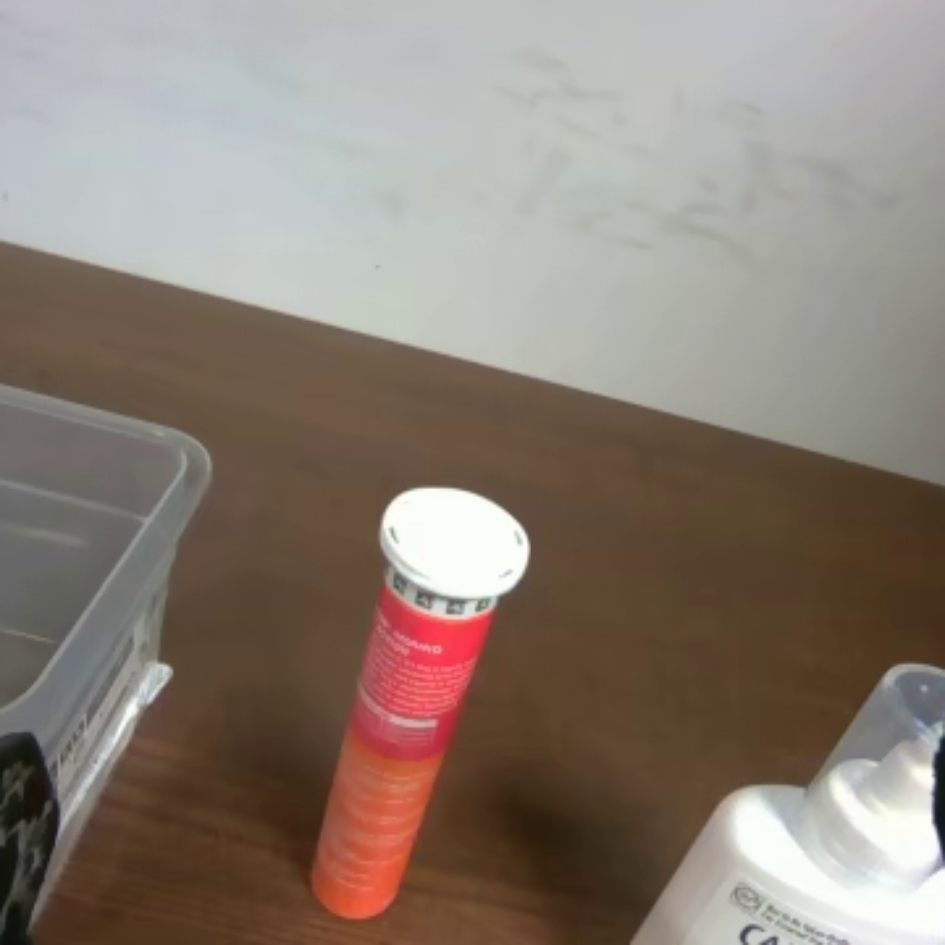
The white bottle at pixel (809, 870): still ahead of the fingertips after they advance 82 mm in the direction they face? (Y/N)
N
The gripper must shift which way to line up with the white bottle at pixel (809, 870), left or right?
Right
